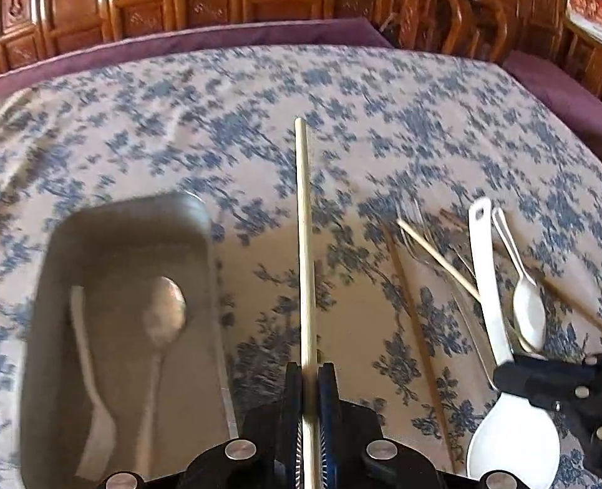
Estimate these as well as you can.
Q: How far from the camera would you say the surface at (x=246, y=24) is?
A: Close to 109.1 cm.
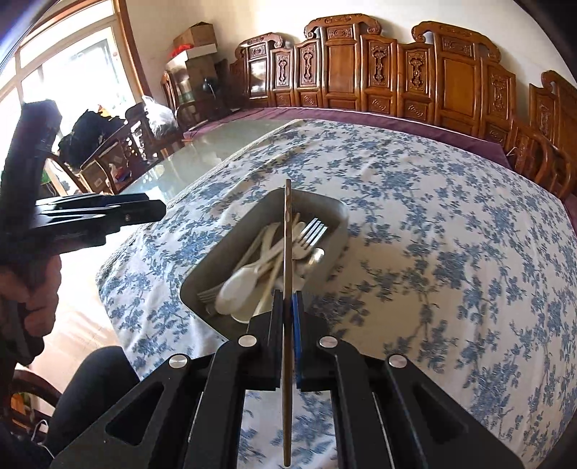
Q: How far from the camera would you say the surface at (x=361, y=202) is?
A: Close to 35.0 cm.
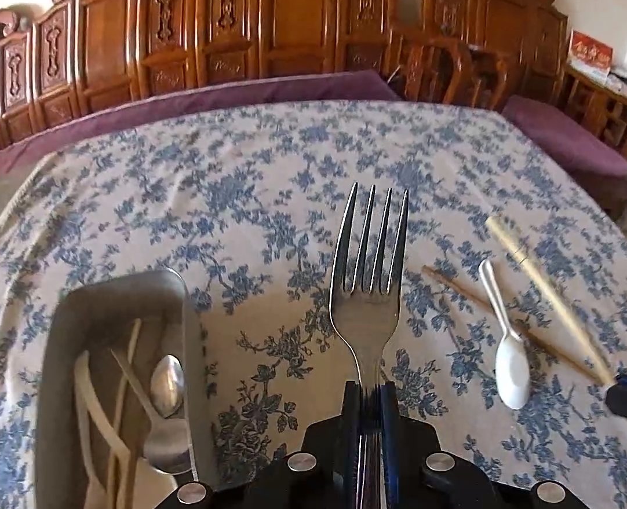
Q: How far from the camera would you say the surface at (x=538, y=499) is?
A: Close to 5.0 cm.
